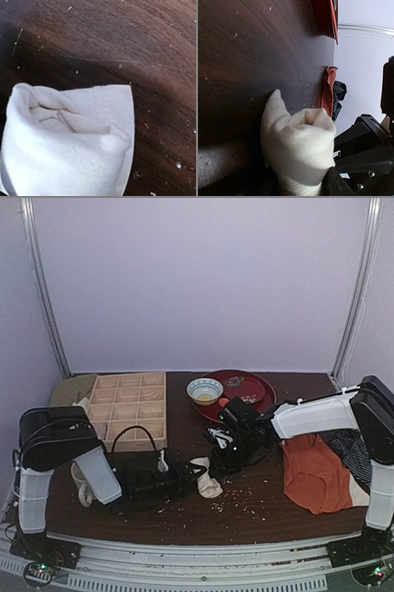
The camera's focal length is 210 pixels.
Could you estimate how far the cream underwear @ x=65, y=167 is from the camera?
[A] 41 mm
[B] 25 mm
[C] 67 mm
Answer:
C
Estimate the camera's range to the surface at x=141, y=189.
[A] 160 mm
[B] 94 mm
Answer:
B
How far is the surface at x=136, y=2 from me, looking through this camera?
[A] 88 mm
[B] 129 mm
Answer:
A
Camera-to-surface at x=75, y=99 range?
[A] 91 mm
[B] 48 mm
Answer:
A
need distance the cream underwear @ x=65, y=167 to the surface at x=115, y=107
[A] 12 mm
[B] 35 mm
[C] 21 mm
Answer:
B
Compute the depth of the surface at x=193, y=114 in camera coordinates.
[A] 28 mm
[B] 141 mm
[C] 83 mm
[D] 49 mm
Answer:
C
